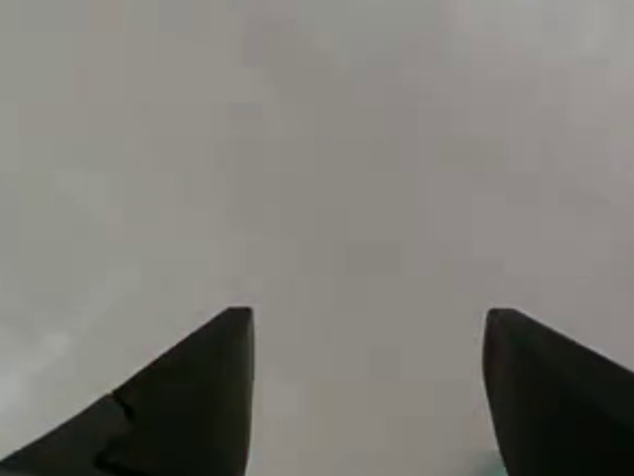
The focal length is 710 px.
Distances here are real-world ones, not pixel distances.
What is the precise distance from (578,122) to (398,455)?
126 millimetres

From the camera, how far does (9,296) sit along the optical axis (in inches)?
9.81

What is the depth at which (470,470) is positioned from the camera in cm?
24.5

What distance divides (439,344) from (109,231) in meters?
0.12

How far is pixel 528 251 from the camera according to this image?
222 millimetres

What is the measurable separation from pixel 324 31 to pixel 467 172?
0.06 metres

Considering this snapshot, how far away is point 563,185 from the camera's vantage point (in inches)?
8.45

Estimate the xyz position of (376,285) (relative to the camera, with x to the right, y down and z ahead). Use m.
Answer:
(0.019, 0.015, 0.231)

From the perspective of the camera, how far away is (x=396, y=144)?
0.22 meters

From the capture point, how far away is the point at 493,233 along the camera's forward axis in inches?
8.72

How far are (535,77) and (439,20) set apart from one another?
33 mm

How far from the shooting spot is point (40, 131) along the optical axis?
230 mm

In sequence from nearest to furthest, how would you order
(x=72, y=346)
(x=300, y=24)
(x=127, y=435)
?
(x=127, y=435)
(x=300, y=24)
(x=72, y=346)

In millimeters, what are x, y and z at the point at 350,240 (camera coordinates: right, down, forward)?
(11, 1, 228)

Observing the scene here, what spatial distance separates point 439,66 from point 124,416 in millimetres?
165

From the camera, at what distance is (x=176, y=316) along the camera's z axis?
9.57 inches

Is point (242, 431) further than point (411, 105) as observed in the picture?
No

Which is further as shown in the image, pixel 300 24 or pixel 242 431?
pixel 300 24

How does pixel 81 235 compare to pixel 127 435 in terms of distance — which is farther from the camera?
pixel 81 235

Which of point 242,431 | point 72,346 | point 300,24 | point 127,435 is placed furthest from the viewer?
point 72,346

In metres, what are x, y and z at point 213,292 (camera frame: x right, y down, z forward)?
(-0.035, 0.018, 0.239)

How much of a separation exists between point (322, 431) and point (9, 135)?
0.15 meters

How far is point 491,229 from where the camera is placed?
221 millimetres
